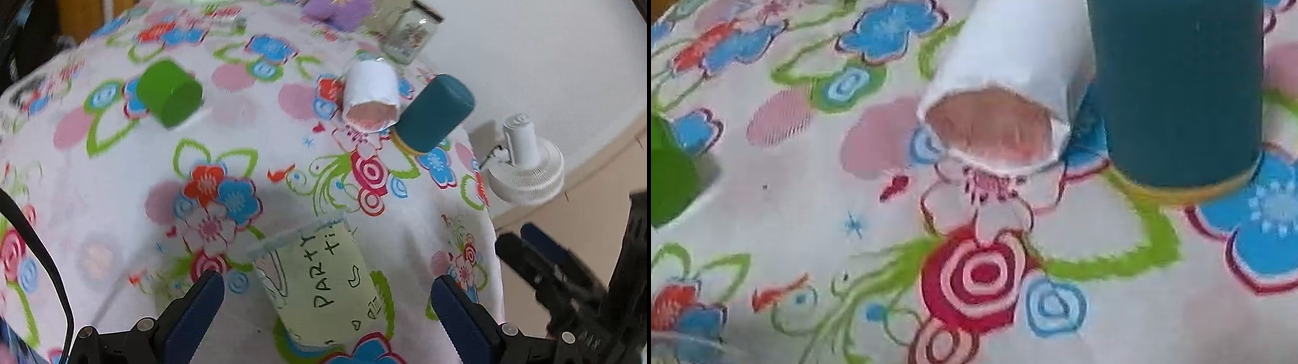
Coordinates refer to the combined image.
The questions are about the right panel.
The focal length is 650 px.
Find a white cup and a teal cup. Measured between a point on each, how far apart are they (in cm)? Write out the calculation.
White cup: at (1012, 84), depth ~ 25.1 cm
Teal cup: at (1174, 63), depth ~ 21.3 cm
Difference across the image ~ 5.7 cm
Depth difference = 25.1 - 21.3 = 3.8 cm
Total distance = sqrt(difference across the image**2 + depth difference**2) = sqrt(5.7**2 + 3.8**2) = 6.9 cm
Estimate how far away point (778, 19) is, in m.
0.46
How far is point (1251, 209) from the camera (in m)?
0.26
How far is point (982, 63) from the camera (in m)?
0.26
